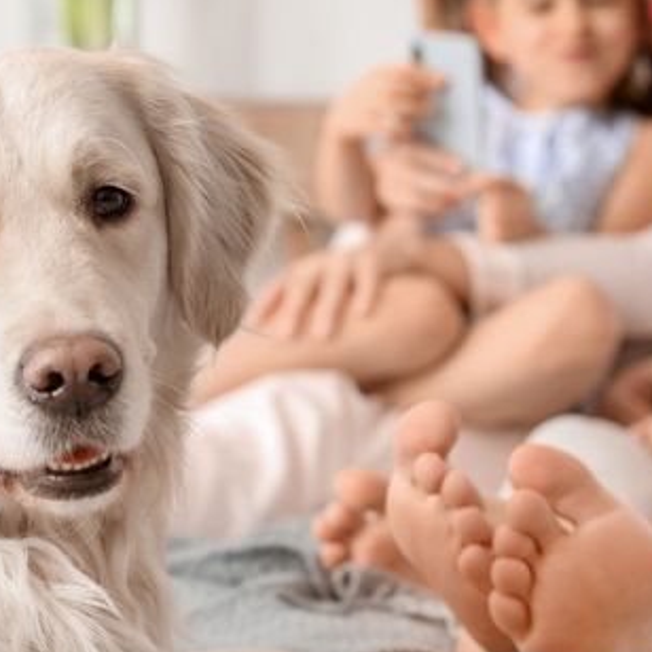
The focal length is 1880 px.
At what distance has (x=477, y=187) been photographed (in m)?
2.42

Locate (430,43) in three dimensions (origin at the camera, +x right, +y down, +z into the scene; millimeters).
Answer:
(141, -381, 2525)

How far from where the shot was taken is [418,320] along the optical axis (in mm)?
2271

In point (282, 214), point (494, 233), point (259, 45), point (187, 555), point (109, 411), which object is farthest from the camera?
point (259, 45)

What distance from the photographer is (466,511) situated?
1412 mm

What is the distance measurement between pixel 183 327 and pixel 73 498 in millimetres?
224

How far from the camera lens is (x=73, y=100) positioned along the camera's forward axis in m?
1.31

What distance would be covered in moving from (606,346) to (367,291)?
297mm

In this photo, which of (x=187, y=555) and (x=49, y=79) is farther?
(x=187, y=555)

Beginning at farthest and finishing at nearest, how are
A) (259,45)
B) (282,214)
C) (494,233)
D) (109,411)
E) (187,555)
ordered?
(259,45)
(494,233)
(187,555)
(282,214)
(109,411)

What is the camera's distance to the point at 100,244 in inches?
50.5

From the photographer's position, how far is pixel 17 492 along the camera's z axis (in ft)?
4.11

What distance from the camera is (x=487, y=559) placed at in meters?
1.41

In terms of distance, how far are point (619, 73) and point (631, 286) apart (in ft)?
1.37

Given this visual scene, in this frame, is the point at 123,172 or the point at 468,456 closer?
the point at 123,172

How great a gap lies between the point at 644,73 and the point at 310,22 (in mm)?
786

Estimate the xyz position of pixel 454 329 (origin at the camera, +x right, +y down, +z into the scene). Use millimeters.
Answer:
(157, 4, 2299)

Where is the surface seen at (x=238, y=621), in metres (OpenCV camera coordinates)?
(-0.08, 0.28, 1.80)

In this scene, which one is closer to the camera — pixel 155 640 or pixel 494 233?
pixel 155 640

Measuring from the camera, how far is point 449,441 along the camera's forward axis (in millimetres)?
1469

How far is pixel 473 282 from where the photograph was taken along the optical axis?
7.76 feet

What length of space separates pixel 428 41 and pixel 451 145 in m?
0.14

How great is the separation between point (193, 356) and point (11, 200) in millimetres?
239
